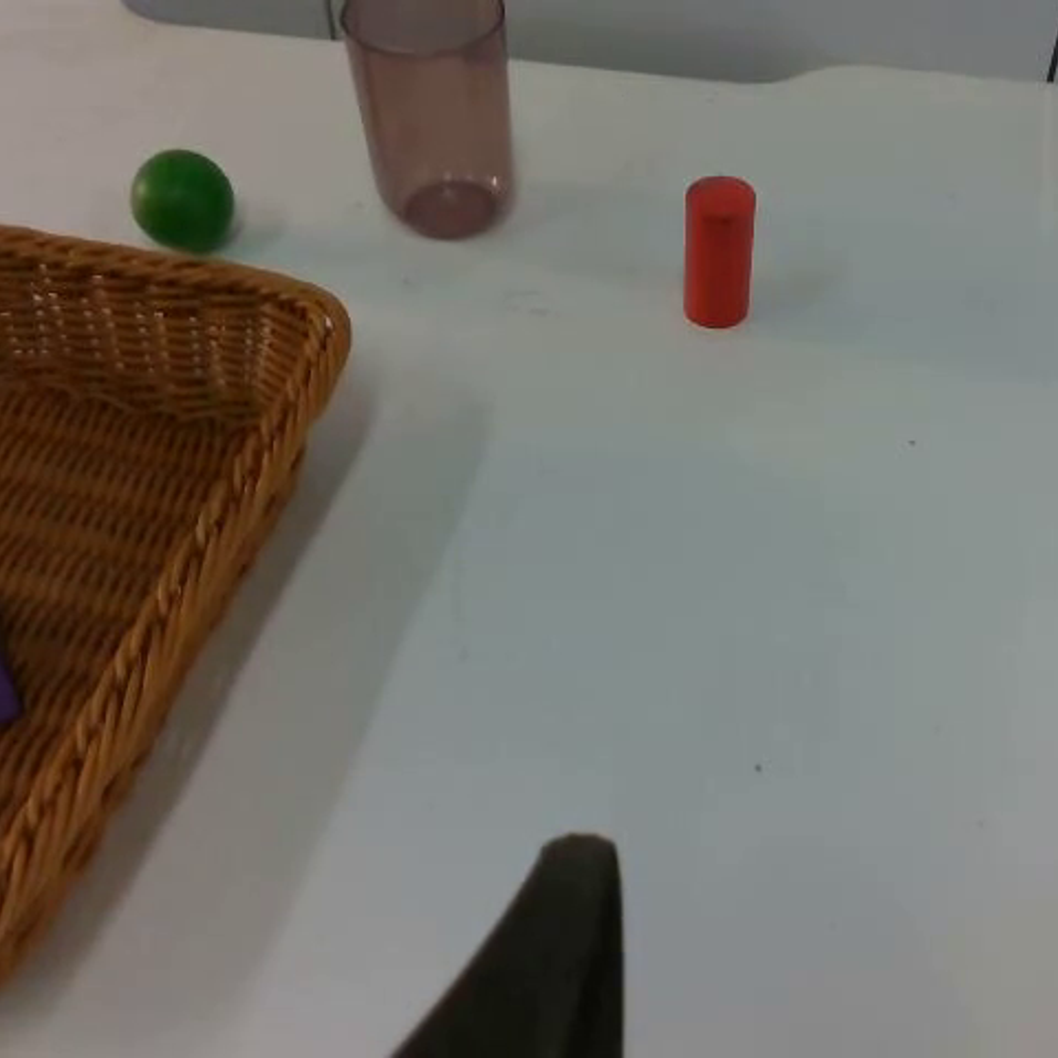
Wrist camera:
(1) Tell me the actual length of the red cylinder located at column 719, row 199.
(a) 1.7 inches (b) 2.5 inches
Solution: b
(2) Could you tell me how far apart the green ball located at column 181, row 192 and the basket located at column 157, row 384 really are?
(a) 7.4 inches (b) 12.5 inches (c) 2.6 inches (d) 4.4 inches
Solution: d
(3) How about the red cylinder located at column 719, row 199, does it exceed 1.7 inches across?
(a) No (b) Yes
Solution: a
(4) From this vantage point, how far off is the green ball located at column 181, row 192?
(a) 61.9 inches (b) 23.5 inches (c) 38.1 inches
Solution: b
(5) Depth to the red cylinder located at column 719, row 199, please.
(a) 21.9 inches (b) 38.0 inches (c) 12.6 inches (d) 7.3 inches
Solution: a
